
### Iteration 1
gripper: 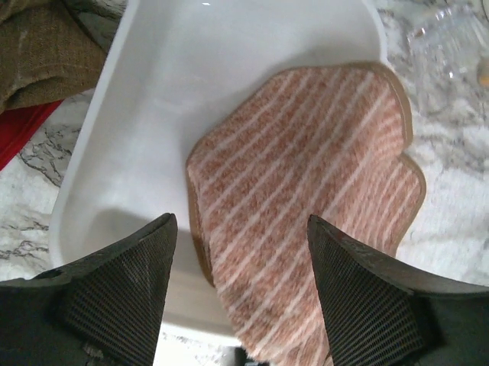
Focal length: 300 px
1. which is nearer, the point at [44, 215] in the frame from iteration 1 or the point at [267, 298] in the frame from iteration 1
point at [267, 298] in the frame from iteration 1

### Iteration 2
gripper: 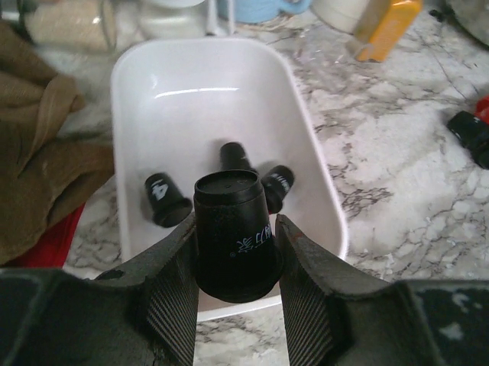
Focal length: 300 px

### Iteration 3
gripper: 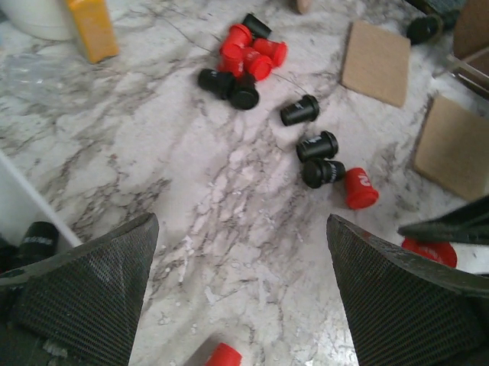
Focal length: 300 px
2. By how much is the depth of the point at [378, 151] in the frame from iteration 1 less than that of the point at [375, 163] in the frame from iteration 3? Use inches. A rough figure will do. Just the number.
6

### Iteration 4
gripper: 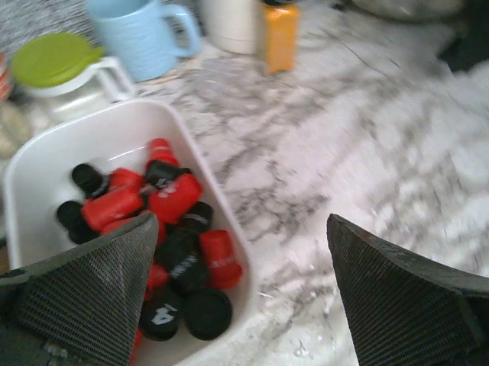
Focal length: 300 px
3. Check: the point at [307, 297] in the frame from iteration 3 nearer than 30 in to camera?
Yes
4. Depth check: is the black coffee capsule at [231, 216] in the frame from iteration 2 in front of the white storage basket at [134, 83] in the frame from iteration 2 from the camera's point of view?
Yes
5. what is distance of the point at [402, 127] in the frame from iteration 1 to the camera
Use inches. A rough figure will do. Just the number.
9
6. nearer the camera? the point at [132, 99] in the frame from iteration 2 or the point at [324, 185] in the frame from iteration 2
point at [324, 185] in the frame from iteration 2
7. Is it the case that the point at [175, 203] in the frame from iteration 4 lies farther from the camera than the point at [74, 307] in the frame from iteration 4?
Yes
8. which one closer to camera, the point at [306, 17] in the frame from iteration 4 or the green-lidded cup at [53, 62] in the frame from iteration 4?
green-lidded cup at [53, 62] in the frame from iteration 4
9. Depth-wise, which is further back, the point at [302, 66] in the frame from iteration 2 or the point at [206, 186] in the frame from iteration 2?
point at [302, 66] in the frame from iteration 2
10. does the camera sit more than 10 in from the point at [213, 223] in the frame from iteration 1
No
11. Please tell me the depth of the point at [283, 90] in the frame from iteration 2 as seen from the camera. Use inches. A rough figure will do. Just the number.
11
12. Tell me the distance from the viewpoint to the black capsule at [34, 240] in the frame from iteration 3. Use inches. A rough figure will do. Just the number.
10
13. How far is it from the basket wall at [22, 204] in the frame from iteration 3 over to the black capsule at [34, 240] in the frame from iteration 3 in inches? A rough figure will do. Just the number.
2
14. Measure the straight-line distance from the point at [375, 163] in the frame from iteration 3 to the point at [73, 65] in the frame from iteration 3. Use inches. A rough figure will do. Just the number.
16
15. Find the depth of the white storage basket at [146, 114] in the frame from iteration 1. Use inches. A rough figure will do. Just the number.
9
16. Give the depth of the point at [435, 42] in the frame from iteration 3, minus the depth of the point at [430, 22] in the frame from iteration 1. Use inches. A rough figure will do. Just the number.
10
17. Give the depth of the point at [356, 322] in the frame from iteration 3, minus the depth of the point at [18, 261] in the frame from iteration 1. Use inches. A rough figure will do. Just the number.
-4
